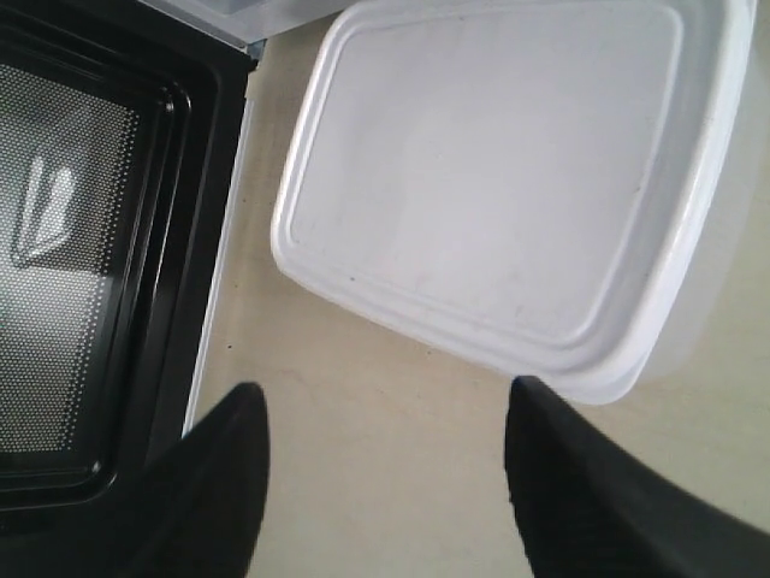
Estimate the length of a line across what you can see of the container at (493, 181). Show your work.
Real span ≈ 20.3 cm
Edges: (301, 110), (744, 221)
Span in pixels = √((744 − 301)² + (221 − 110)²) = 457 px
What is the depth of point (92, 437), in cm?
37.3
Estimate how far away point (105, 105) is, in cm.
36.6
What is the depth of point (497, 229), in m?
0.207
